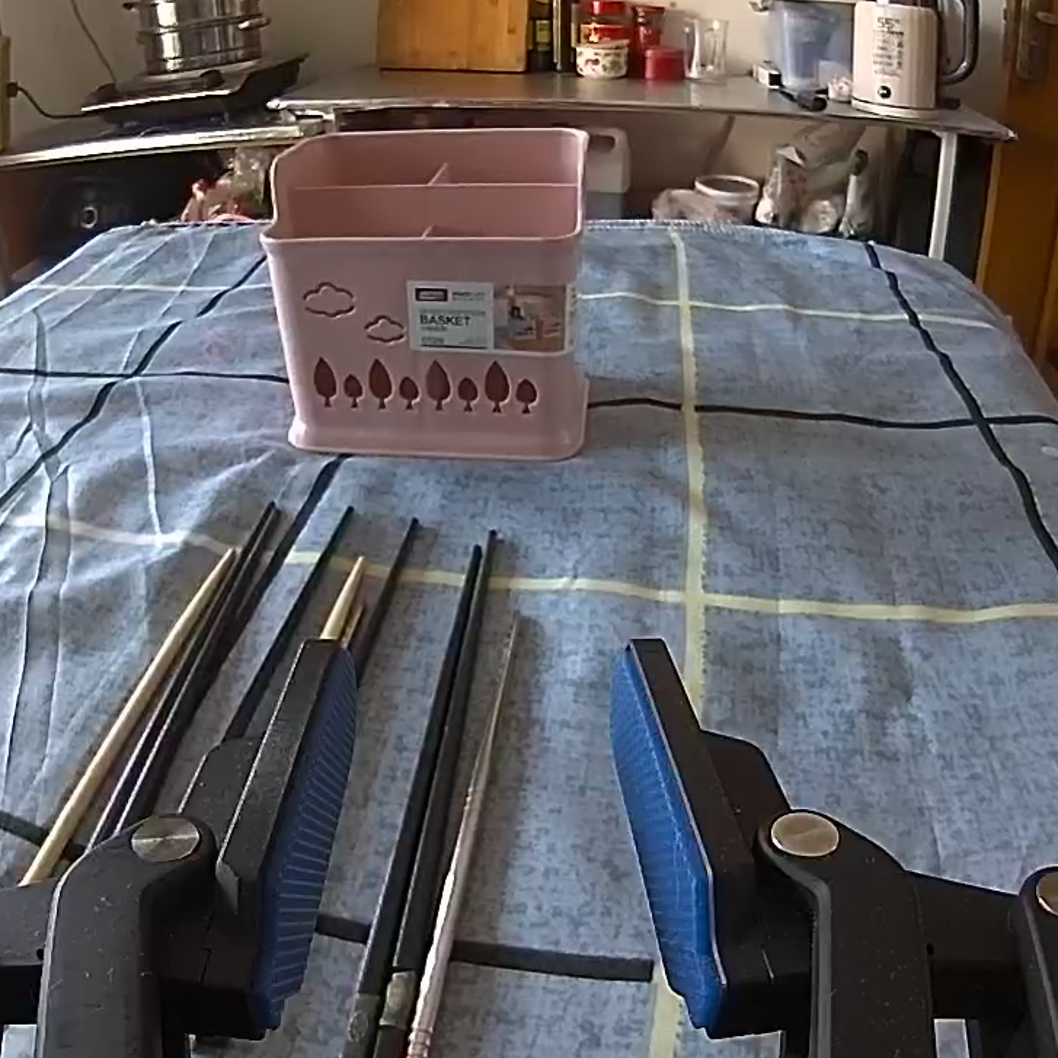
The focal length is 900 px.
Query: Is the pink basket more than 2 inches wide, edge to edge? (Y/N)
Result: Y.
Query: how far away is the pink basket from the camera in this shot
Report lengths in inches.
Result: About 15.3 inches.
Query: Tell me the distance from the viewpoint to the thin dark metal utensil at pixel <469, 598>. Report lengths in inches.
Result: About 13.3 inches.
Query: Now find how far the kettle at pixel <898, 0> is from the thin dark metal utensil at pixel <469, 598>. Report lengths in inches.
Result: About 49.2 inches.
